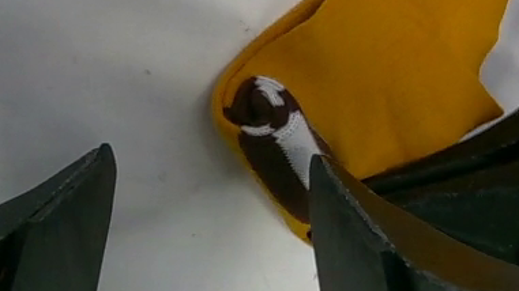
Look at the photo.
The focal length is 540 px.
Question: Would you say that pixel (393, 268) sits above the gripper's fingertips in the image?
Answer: No.

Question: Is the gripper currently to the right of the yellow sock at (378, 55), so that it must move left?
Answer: no

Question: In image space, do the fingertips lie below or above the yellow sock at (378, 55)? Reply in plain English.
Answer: In the photo, the fingertips are below the yellow sock at (378, 55).

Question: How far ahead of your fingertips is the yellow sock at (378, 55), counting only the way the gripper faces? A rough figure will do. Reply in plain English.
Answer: Along the gripper's pointing direction, the yellow sock at (378, 55) lies ahead of the fingertips by 0.06m.

